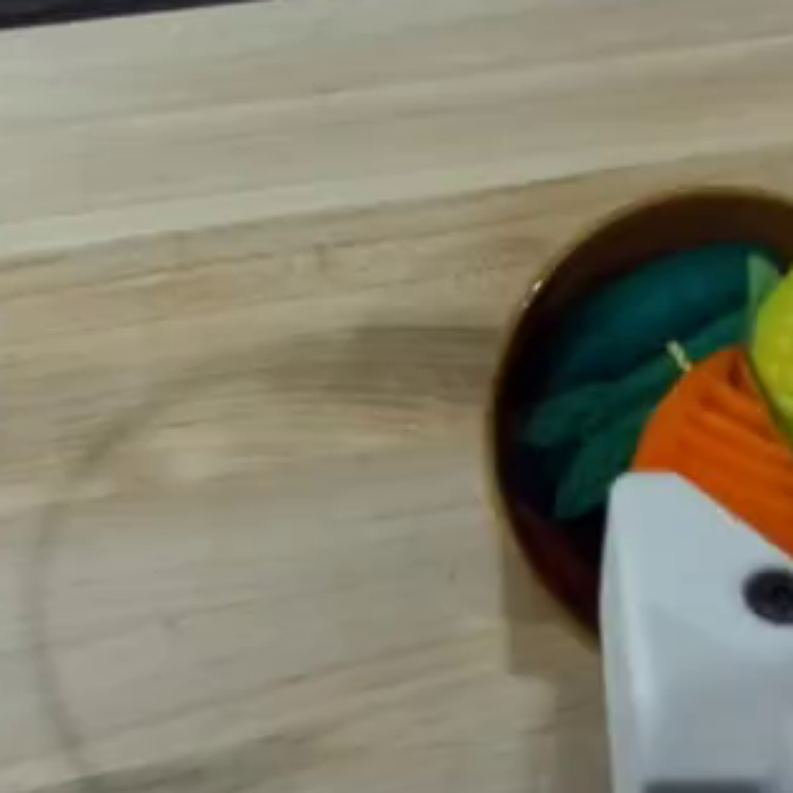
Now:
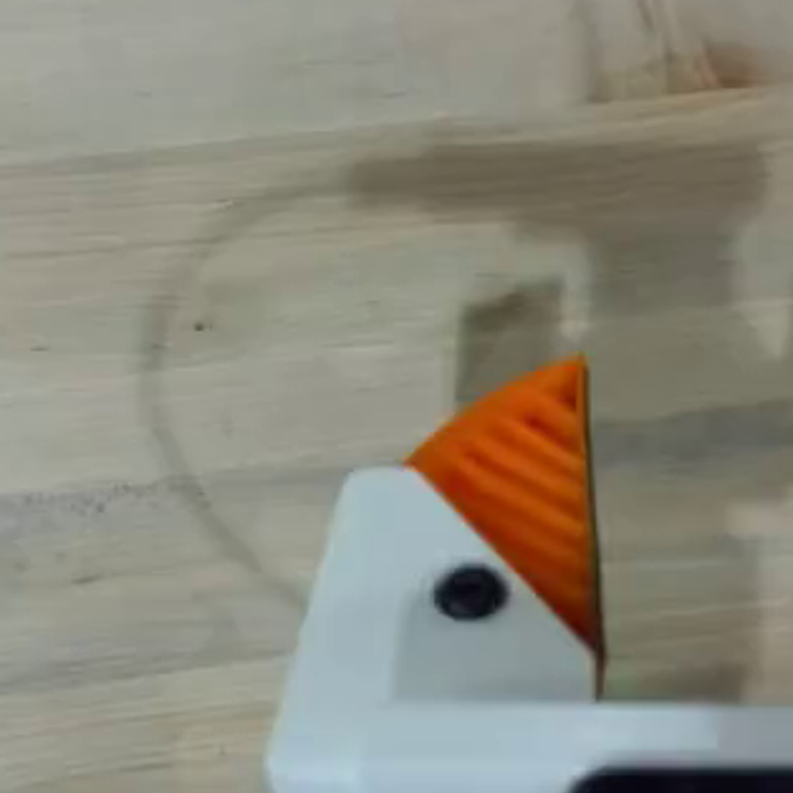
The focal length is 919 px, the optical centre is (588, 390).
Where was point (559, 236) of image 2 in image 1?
out of view
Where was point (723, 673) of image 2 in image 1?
out of view
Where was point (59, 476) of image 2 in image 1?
out of view
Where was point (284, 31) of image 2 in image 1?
out of view
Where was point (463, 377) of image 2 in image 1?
out of view
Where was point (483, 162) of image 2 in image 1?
out of view
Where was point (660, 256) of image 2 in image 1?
out of view
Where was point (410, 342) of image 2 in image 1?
out of view
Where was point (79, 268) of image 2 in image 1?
out of view
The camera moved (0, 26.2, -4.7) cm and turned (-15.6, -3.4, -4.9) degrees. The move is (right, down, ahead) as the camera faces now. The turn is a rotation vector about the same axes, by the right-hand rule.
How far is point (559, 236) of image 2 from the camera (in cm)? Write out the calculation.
Same point in image 1: out of view, so can't triangulate
Depth by eye ≈ 40.4 cm
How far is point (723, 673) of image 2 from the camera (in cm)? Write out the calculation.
Same point in image 1: out of view, so can't triangulate
Depth by eye ≈ 42.6 cm
